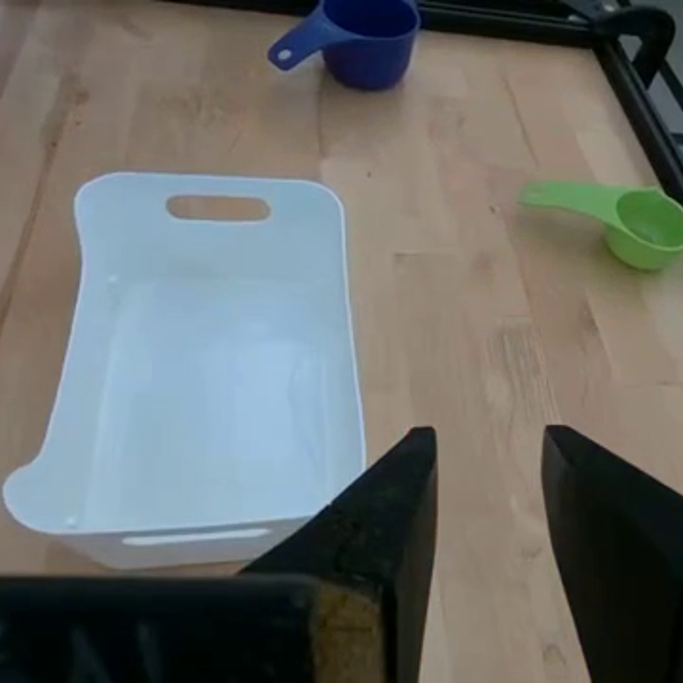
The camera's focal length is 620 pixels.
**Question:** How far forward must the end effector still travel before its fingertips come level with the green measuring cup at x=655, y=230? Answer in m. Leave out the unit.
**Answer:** 0.38

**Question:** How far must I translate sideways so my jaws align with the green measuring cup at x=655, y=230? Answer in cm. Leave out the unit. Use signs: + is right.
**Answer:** 17

